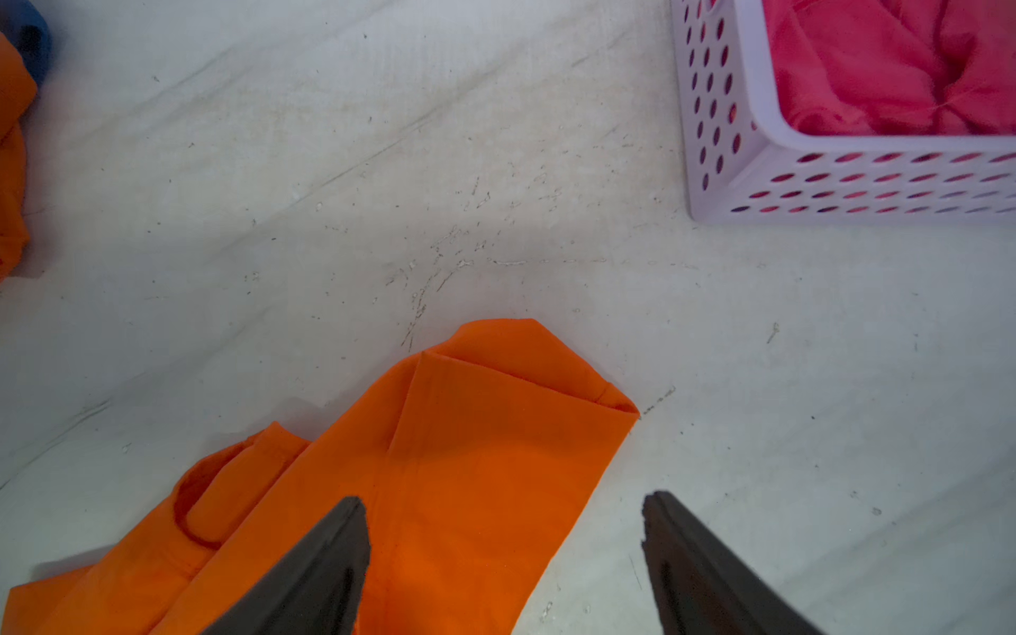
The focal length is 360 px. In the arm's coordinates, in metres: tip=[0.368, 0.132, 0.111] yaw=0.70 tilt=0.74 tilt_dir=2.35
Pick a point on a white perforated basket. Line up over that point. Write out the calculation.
White perforated basket: at (767, 173)
Going straight down, the gripper lands at: (514, 470)
Gap right in the picture ≈ 0.109 m
Gap up in the picture ≈ 0.116 m
Picture right, in the arm's axes = (cos(yaw), sin(yaw)) = (cos(0.70), sin(0.70)) = (0.765, 0.644)
Picture up, in the arm's axes = (-sin(yaw), cos(yaw)) = (-0.644, 0.765)
Move = gap right * picture right + gap up * picture up = 0.109 * (0.765, 0.644) + 0.116 * (-0.644, 0.765) = (0.009, 0.159) m
Target = tip + move = (0.368, 0.132) + (0.009, 0.159) = (0.377, 0.291) m
Distance to move = sqrt(0.009^2 + 0.159^2) = 0.159 m
Lined up before moving (within 0.02 m)? 0.159 >= 0.02, so no
